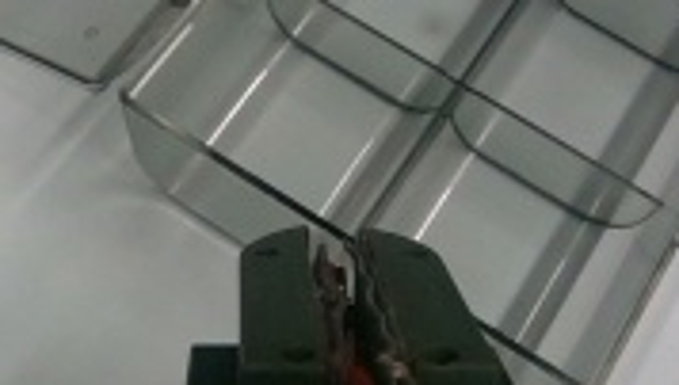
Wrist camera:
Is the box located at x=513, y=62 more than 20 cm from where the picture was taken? yes
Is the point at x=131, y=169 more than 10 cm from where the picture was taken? yes
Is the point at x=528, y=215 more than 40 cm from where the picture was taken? no
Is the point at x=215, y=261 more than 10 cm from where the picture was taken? yes
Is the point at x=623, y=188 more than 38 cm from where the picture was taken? no
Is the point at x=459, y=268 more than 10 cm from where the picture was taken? yes
